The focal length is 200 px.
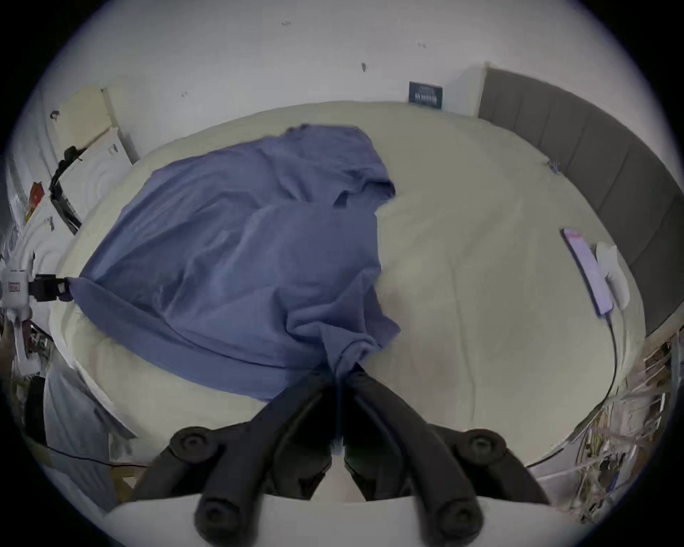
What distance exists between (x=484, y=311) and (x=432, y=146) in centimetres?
41.8

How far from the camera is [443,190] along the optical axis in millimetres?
276

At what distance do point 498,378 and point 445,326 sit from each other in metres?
0.077

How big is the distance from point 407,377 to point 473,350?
6.8 centimetres

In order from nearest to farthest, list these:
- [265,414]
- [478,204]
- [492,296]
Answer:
[265,414]
[492,296]
[478,204]

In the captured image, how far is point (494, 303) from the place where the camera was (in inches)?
6.72

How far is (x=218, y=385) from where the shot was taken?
0.477 feet

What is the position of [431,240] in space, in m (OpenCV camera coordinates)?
(0.103, -0.039, 0.217)

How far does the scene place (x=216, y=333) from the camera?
0.164 meters

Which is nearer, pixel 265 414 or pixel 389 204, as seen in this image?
pixel 265 414

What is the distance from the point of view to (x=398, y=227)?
9.01 inches

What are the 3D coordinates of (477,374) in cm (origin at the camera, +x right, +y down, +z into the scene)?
(12.0, 8.9, 13.9)

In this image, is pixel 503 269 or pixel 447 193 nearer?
pixel 503 269

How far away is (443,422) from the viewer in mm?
124

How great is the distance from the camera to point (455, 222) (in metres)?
0.234

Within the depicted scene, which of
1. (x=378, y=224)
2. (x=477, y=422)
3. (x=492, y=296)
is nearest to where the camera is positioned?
(x=477, y=422)

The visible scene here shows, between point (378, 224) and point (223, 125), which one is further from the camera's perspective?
point (223, 125)

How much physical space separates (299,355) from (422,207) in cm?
23.3

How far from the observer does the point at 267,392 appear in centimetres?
14.1

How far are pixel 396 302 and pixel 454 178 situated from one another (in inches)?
10.81

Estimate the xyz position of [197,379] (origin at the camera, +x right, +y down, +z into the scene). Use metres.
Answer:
(-0.141, 0.103, 0.147)

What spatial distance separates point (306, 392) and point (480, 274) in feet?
0.681

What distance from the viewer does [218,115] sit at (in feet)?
2.436
